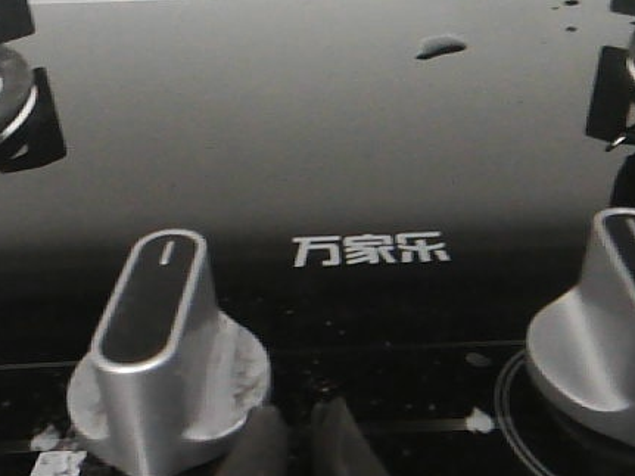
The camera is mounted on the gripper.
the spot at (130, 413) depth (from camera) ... 0.129 m
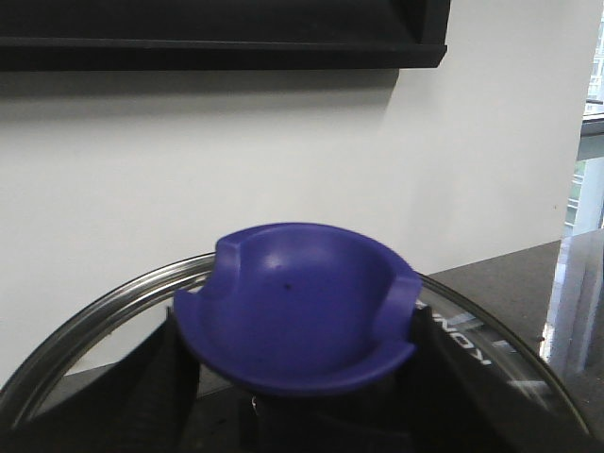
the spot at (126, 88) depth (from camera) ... 0.426 m
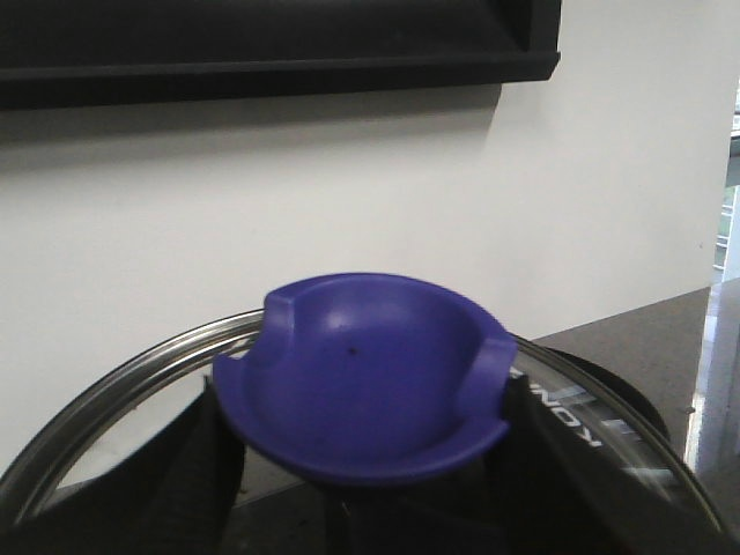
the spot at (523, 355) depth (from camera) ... 0.200 m
